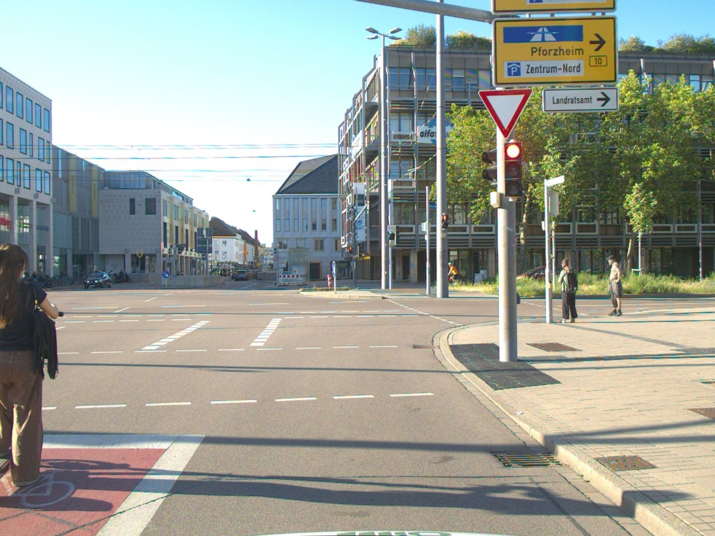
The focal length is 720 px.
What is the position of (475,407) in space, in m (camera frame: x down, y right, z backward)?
(1.44, 1.28, -7.81)

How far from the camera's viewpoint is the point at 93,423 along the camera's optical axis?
6.95 m

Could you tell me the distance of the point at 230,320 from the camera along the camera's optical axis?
64.0ft

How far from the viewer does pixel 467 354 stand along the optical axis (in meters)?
12.3

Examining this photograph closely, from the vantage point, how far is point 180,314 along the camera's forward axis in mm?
21772

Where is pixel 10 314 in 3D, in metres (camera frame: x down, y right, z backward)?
(0.29, -2.28, -4.75)

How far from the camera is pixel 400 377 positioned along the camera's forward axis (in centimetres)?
996

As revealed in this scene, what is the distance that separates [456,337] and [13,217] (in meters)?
71.7

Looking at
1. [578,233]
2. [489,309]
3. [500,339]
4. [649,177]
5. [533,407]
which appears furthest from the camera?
[578,233]

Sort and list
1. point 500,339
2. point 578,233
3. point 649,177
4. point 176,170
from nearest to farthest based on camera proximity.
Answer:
point 500,339, point 176,170, point 649,177, point 578,233

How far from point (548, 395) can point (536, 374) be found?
1515 millimetres

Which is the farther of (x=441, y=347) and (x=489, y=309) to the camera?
(x=489, y=309)

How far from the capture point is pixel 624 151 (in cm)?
6274

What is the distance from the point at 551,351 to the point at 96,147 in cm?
2656

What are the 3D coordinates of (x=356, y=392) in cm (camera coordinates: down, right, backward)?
(142, -1, -865)

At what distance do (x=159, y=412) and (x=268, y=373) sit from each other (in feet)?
9.35

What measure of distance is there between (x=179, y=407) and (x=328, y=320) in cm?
1182

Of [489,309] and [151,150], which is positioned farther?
[151,150]

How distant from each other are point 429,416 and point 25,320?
4.01 m

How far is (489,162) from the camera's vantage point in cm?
6008

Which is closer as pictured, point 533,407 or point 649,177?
point 533,407

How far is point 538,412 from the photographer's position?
7.34m

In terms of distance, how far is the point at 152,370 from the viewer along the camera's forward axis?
33.8ft
